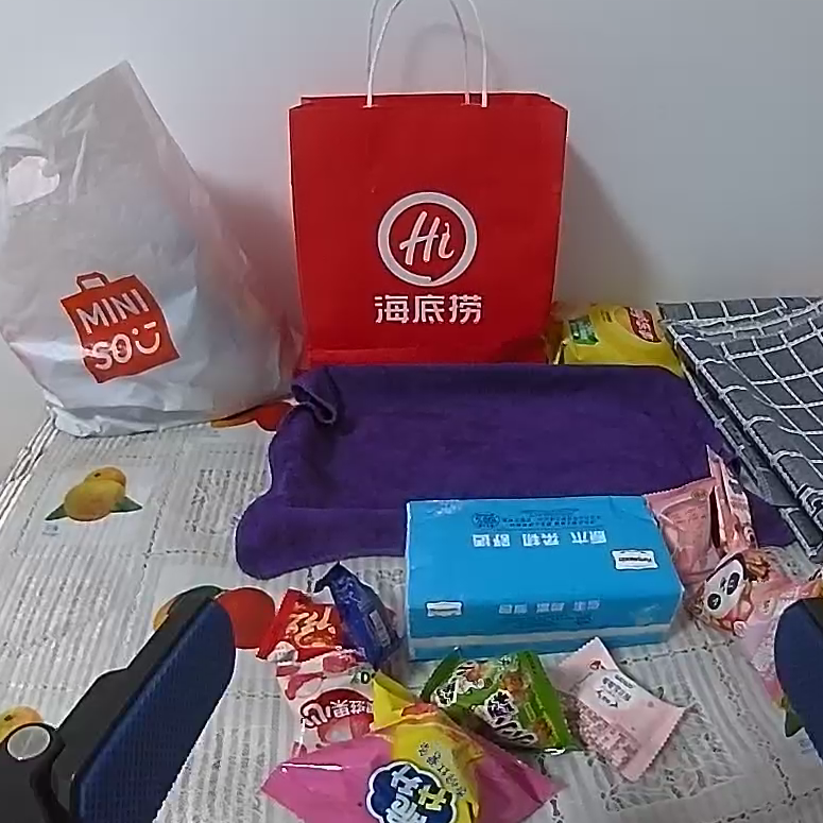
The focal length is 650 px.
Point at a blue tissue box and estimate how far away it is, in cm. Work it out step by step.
Location: (503, 577)
Edges: (407, 581), (674, 572)
Size in pixels = √((674 - 407)² + (581 - 572)²) = 267 px
Physical size ≈ 15.1 cm
Distance from the camera = focal length × physical size / size in pixels = 650 × 15.1 / 267 = 36.8 cm
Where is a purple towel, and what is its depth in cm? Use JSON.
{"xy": [373, 438], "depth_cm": 54.6}
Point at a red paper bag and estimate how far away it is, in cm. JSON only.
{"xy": [426, 203], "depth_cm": 52.1}
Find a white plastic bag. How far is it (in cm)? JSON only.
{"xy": [114, 279], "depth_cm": 44.7}
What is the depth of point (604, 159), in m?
0.65
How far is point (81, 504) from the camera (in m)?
0.44
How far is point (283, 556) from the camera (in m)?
0.41
